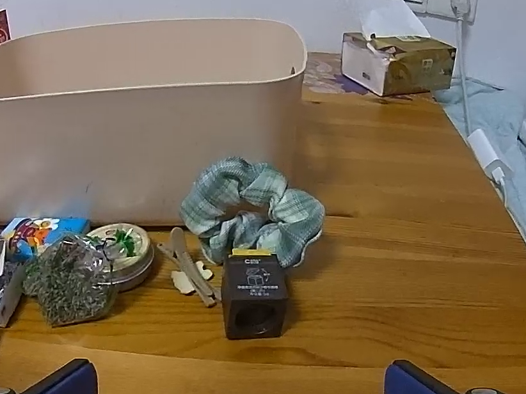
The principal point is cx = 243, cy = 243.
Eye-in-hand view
Query: Could you estimate the x, y, z coordinates of the tissue pack relative to the camera? I'd like them in centimetres, and the axes are x right, y down, z forward.
Result: 18.9, -22.2, 54.2
Query: Roughly where is the green scrunchie relative to the camera, in centimetres? Use x right, y down, z forward for the axes and give x, y, z.
Result: 0.3, -2.0, 30.3
